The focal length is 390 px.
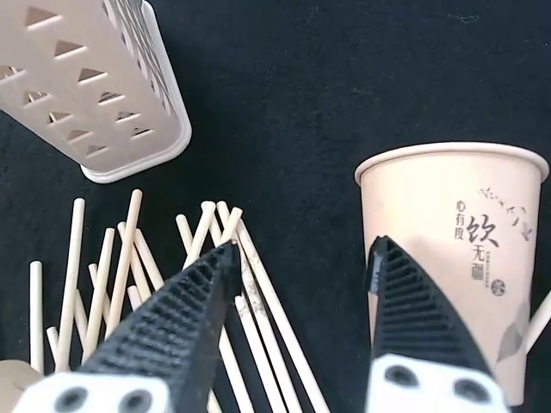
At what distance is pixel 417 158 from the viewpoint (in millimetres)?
150

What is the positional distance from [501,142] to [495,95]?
2.7 centimetres

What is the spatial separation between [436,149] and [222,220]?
11.4 centimetres

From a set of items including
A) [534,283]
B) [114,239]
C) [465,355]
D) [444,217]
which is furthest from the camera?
[114,239]

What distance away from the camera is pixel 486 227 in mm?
141

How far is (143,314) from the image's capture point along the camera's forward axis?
0.319 ft

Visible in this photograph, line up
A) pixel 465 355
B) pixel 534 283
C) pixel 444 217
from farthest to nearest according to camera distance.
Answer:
1. pixel 534 283
2. pixel 444 217
3. pixel 465 355

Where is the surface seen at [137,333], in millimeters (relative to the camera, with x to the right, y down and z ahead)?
(-31, 31, 91)

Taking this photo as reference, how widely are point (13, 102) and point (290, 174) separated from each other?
0.432ft

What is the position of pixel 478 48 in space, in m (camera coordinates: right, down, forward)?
(0.114, -0.083, 0.214)

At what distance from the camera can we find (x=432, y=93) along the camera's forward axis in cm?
21.1

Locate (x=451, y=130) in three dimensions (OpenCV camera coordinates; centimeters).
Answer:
(9.3, -3.6, 20.2)

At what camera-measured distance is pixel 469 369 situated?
0.267ft

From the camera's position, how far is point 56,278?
0.221 metres

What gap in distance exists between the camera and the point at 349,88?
0.225 m

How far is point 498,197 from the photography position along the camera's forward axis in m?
0.142

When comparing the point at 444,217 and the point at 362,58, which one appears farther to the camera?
the point at 362,58

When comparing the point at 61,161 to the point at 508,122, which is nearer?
the point at 508,122

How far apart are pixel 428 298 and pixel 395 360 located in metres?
0.026

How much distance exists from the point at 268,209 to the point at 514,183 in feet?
0.370

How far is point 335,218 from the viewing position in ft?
0.661

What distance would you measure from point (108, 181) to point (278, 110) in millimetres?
111

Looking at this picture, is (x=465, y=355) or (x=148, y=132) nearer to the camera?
(x=465, y=355)
